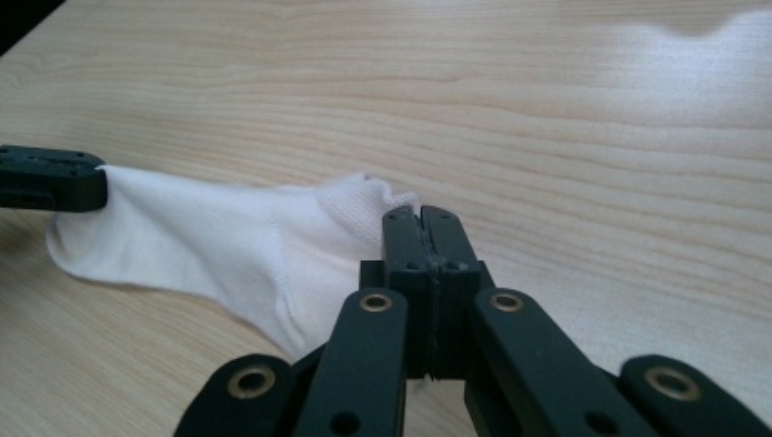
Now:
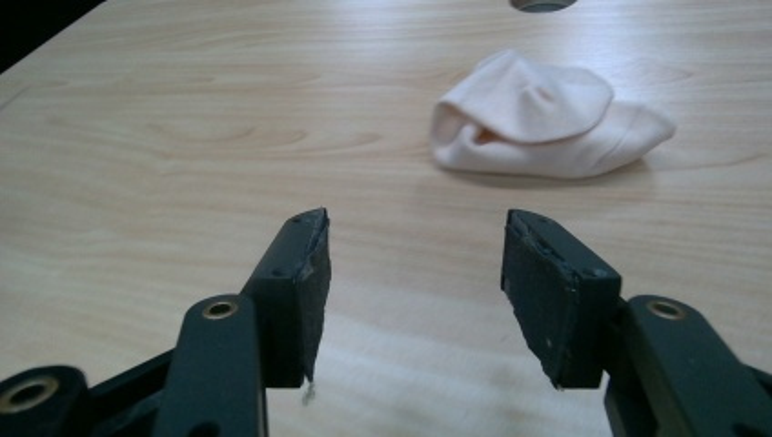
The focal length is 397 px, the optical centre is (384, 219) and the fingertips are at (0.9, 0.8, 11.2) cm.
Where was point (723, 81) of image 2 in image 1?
out of view
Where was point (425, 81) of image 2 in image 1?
out of view
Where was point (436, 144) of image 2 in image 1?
out of view
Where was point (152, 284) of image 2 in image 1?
[293, 99]
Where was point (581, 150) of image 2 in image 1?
out of view
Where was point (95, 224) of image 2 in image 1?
[230, 60]
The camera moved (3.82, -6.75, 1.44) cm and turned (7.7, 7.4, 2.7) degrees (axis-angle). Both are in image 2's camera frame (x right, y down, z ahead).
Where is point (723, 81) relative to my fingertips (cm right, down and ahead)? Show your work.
Same point in image 1: out of view, so can't triangulate
Depth: about 20.3 cm
Right of the camera: about 17.6 cm
Down from the camera: about -7.2 cm
Offset = (right, down, depth) - fingertips = (17.6, -7.2, 20.3) - (0.9, 0.8, 11.2) = (16.7, -8.0, 9.1) cm
Between the fingers? no
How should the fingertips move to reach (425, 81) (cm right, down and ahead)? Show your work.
Same point in image 1: out of view, so can't triangulate
Depth: about 25.9 cm
Right of the camera = (x - centre x) * depth / focal length = (425 - 384) * 25.9 / 397 = 2.7 cm
Down from the camera = (y - centre y) * depth / focal length = (81 - 219) * 25.9 / 397 = -9.0 cm
Offset = (right, down, depth) - fingertips = (2.7, -9.0, 25.9) - (0.9, 0.8, 11.2) = (1.8, -9.8, 14.7) cm
Between the fingers? no
